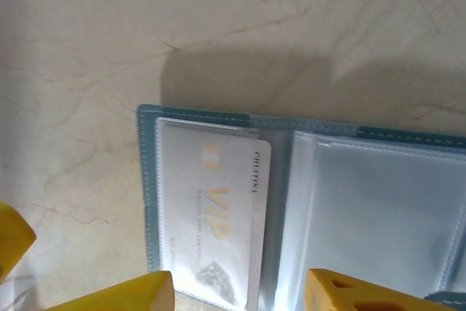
* **the card holder at (386, 210) left/right of gripper:** right
* **the card holder at (386, 210) along-axis distance ahead of gripper:** 28 mm
